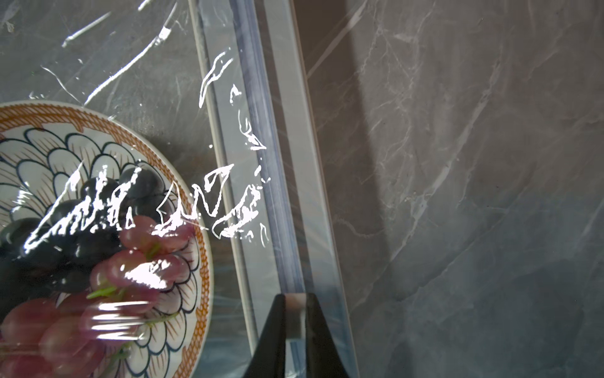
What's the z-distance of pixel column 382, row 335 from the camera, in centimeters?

16.7 cm.

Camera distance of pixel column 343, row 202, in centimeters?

16.7 cm.

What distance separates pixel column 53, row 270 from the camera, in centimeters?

11.7 cm.

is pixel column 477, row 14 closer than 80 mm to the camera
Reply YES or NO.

NO.

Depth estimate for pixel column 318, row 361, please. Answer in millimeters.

61 mm.

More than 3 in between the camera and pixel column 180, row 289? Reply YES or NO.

YES.

